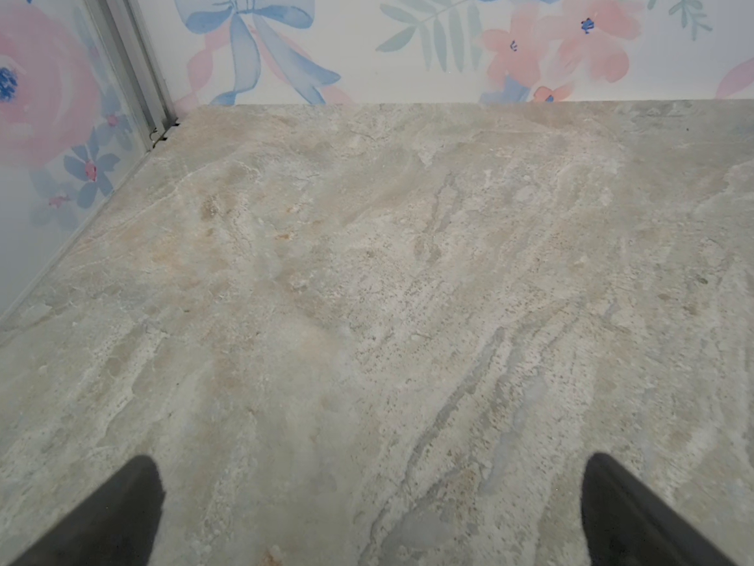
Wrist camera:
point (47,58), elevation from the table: 8 cm
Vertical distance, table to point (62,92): 6 cm
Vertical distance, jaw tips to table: 10 cm
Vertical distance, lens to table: 20 cm
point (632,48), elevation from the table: 3 cm
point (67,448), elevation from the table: 0 cm
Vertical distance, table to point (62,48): 8 cm
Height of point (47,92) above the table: 6 cm
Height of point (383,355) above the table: 0 cm
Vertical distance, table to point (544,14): 7 cm
